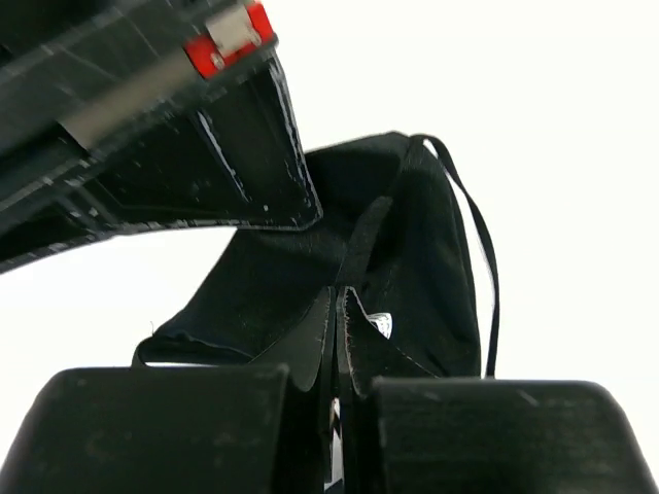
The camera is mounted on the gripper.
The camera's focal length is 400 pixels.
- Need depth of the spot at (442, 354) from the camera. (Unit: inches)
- 7.5 inches
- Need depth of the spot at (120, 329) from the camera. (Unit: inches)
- 9.8 inches
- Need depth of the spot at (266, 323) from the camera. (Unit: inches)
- 7.9 inches
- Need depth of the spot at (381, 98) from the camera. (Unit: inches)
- 7.9 inches
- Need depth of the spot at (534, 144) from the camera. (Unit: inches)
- 7.3 inches
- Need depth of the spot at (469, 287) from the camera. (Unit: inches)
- 7.5 inches
